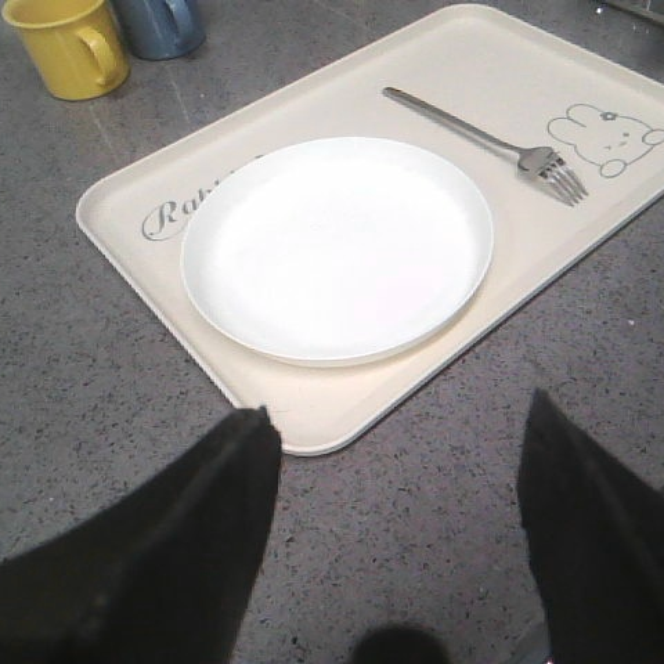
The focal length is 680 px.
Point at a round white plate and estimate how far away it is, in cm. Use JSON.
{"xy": [335, 249], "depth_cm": 41.4}
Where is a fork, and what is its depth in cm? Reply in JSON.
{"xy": [541, 165], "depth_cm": 44.5}
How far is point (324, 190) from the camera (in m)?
0.448
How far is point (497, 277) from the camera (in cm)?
39.7
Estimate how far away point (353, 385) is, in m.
0.354
